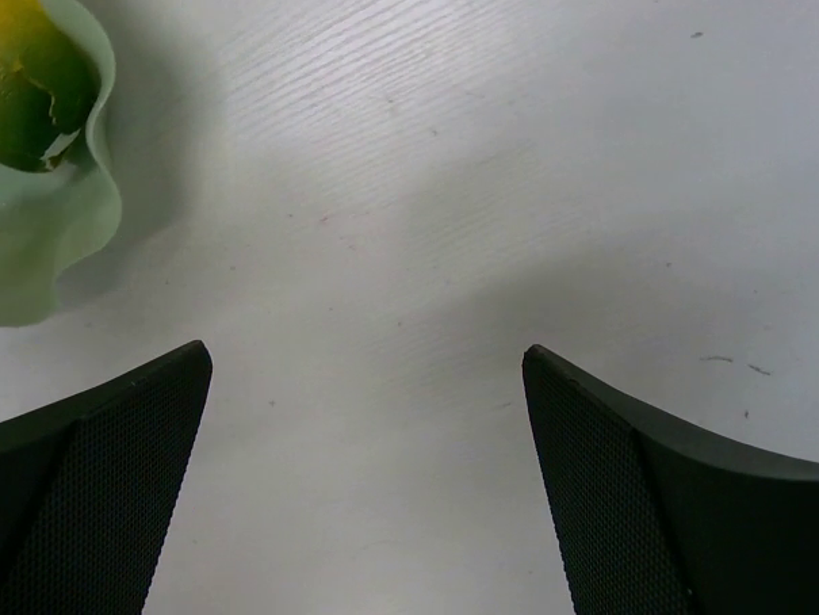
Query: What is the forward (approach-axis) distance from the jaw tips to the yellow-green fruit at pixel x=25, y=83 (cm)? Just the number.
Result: 15.7
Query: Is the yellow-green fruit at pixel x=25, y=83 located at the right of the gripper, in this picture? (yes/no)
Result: no
